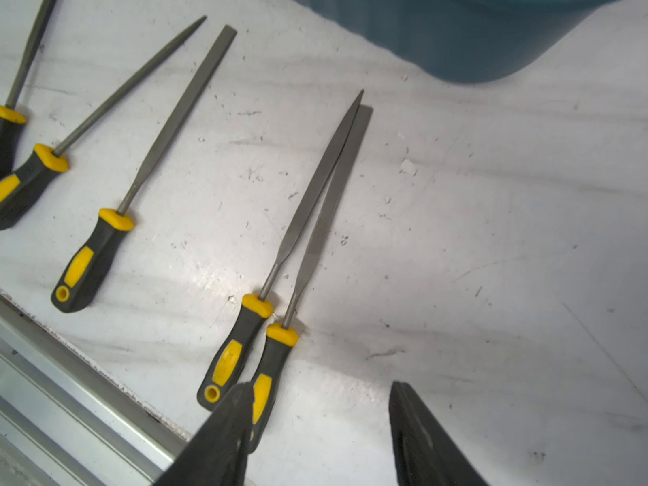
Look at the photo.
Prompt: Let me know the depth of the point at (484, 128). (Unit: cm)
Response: Approx. 13.7 cm.

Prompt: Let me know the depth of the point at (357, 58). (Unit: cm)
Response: Approx. 14.5 cm.

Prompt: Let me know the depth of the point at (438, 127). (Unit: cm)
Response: Approx. 13.9 cm.

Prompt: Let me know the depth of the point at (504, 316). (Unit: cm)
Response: Approx. 13.5 cm.

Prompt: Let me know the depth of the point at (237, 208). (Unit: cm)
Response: Approx. 15.3 cm.

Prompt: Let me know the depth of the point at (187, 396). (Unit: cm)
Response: Approx. 15.6 cm.

